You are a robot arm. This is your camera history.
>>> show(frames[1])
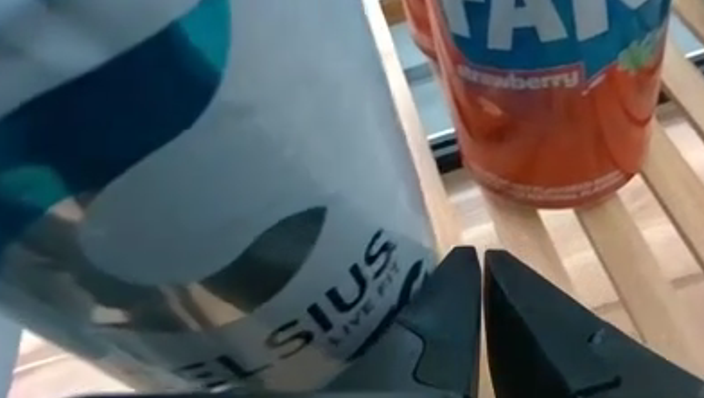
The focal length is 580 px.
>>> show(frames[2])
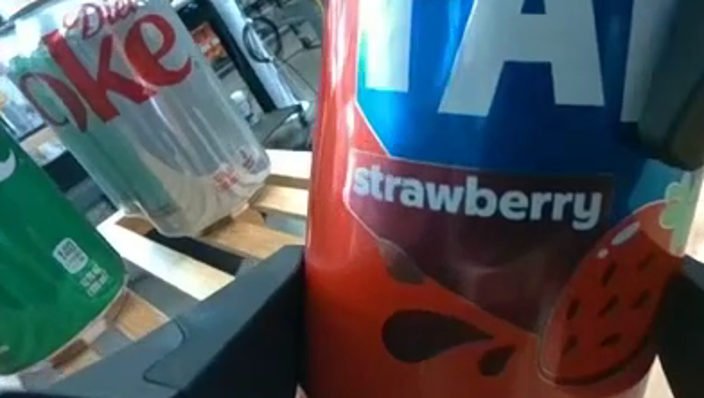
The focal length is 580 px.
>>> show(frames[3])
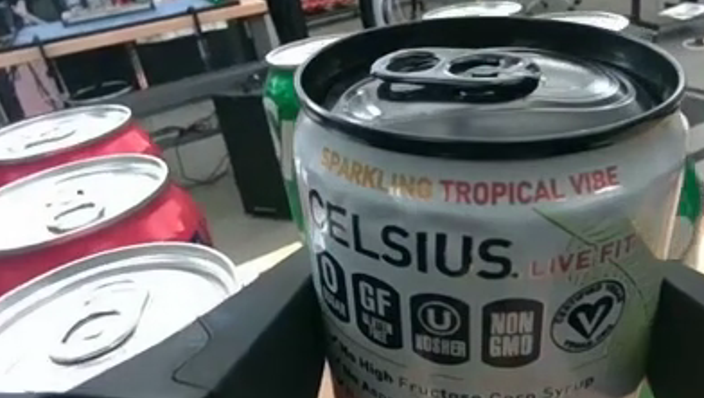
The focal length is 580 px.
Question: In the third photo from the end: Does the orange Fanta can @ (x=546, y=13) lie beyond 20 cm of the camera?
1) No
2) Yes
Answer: 1)

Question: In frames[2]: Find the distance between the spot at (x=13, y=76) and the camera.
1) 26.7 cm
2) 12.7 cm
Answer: 1)

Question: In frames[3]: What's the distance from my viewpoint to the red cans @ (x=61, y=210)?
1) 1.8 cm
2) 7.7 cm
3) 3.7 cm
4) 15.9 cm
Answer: 4)

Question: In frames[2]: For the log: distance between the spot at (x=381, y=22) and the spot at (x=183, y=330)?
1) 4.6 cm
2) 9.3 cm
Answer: 1)

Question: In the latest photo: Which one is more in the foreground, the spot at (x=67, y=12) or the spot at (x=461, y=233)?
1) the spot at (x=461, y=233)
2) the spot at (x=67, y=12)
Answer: 1)

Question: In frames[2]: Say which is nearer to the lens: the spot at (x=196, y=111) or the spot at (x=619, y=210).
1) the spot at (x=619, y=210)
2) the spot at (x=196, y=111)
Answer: 1)

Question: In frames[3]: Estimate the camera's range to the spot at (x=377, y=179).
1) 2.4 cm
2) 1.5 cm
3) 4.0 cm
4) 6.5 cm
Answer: 4)

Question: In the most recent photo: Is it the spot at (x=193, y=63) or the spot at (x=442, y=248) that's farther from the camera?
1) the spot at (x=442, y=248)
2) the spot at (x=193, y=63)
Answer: 2)

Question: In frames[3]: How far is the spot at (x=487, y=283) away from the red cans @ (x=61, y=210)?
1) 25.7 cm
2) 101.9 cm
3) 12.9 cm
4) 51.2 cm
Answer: 3)

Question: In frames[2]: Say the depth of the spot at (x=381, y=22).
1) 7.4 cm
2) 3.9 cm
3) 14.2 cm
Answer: 1)

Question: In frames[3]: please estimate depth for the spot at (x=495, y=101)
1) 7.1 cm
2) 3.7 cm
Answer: 1)

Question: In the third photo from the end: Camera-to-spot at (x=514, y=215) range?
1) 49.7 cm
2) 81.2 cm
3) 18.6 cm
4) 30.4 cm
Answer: 3)

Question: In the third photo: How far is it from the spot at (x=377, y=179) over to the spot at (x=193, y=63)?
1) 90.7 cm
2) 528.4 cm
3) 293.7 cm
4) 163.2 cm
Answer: 3)

